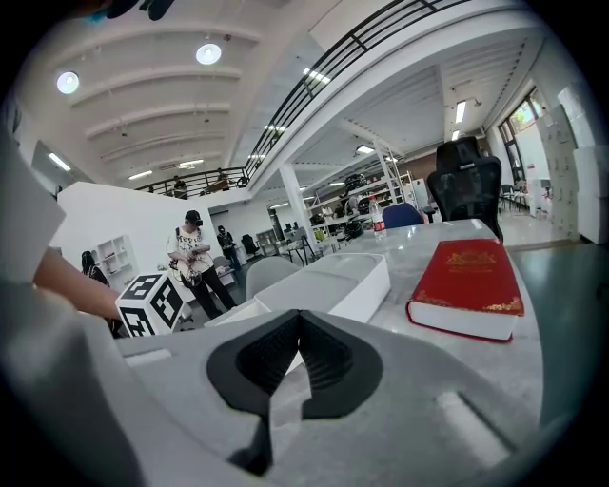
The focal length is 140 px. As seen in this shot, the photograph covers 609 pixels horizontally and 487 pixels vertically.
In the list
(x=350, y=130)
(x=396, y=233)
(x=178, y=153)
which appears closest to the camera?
(x=396, y=233)

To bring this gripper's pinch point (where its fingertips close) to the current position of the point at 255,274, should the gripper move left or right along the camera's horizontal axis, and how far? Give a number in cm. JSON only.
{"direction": "left", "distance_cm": 24.4}

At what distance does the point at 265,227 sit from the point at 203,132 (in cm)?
498.7

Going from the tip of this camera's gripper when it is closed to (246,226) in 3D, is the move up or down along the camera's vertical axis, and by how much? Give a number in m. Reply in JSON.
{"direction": "up", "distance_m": 0.601}

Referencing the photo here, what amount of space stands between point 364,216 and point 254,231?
4.413 metres

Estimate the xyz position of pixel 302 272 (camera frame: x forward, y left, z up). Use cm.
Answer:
(37.7, -0.2, -8.4)

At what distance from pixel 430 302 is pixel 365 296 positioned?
4.19 inches

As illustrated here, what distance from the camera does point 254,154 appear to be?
477.6 cm

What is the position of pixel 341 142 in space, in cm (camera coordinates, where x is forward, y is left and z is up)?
(308.3, -98.2, 244.3)

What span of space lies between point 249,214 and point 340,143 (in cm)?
404.1

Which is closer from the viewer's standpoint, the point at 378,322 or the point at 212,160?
the point at 378,322

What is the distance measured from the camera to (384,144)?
3406 mm

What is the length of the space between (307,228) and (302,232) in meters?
0.258

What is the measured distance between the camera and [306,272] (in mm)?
365

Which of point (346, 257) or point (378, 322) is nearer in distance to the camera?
point (378, 322)

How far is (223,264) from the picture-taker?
110.20 inches

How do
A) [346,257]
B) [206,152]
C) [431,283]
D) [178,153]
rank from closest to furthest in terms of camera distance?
1. [431,283]
2. [346,257]
3. [178,153]
4. [206,152]

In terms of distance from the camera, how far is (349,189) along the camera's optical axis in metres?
2.191

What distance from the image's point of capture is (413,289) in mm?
260

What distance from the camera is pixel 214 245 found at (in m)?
2.991

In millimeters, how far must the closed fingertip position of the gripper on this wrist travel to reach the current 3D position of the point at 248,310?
245

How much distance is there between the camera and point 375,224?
28.51 inches

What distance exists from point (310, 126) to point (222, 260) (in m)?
3.165

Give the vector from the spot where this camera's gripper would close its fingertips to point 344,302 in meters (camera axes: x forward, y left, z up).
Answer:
(0.099, -0.074, -0.042)

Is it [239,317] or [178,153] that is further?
[178,153]

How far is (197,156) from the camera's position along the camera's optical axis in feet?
18.052

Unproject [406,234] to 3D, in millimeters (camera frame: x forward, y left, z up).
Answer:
(616, -518, 32)
